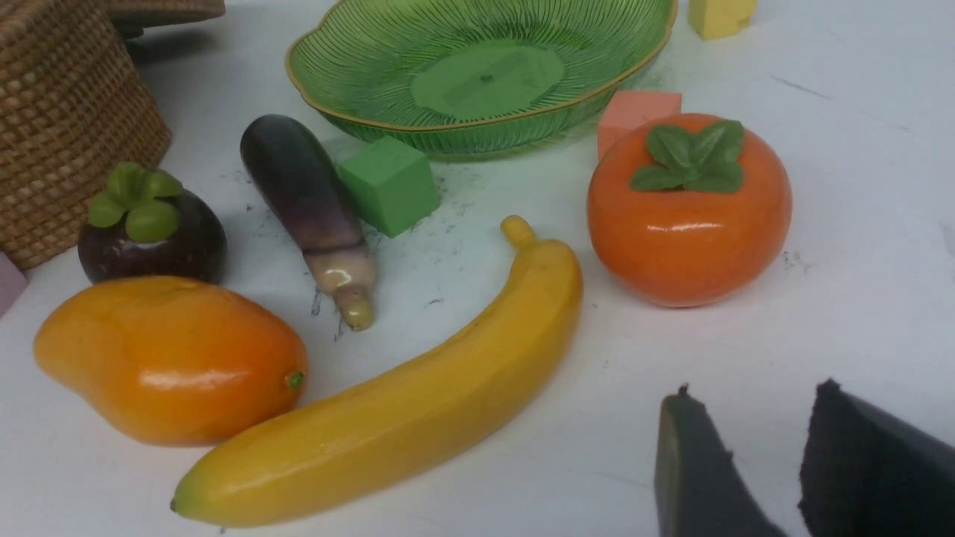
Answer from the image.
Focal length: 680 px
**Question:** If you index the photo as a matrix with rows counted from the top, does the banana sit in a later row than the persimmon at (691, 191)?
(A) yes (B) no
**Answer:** A

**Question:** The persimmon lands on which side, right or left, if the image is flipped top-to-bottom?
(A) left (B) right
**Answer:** B

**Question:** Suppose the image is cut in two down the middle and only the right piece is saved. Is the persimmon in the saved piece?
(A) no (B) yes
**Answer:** B

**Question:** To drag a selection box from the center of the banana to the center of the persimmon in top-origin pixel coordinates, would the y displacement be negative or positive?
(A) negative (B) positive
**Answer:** A

